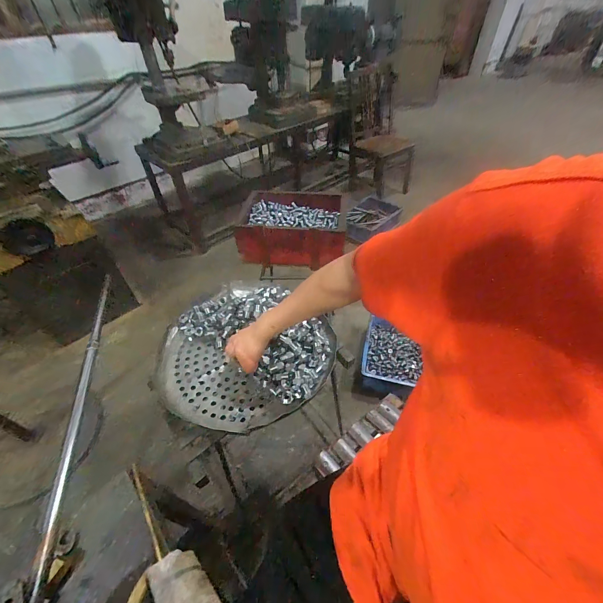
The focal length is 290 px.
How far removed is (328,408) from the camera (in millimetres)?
1198

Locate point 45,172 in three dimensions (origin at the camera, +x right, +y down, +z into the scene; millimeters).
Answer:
(-1128, -569, 1284)

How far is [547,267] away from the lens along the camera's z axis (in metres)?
0.157

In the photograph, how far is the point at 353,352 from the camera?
4.341ft

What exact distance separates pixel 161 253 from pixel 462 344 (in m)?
1.879

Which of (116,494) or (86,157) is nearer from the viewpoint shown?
(116,494)

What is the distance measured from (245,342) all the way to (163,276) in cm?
156.3

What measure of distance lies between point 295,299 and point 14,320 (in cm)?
170.0

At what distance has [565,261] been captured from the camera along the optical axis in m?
0.151

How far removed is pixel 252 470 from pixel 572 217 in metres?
1.275

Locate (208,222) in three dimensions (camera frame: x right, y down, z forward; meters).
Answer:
(-0.549, -0.465, 1.712)

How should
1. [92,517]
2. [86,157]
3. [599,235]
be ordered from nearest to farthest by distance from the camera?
[599,235]
[92,517]
[86,157]

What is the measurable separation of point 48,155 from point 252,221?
1.004 m

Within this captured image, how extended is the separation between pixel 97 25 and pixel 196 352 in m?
1.121

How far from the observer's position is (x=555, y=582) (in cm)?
16.6

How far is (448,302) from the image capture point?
0.223 meters

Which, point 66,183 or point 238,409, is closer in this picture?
point 238,409

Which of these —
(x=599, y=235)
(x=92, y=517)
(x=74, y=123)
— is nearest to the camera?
(x=599, y=235)

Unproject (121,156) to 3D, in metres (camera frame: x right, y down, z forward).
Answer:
(-0.858, -0.691, 1.389)

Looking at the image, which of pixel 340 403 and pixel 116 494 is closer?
pixel 116 494

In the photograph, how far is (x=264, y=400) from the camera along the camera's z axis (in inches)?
23.20

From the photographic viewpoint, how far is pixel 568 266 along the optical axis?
150mm

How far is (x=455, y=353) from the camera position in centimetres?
21.8
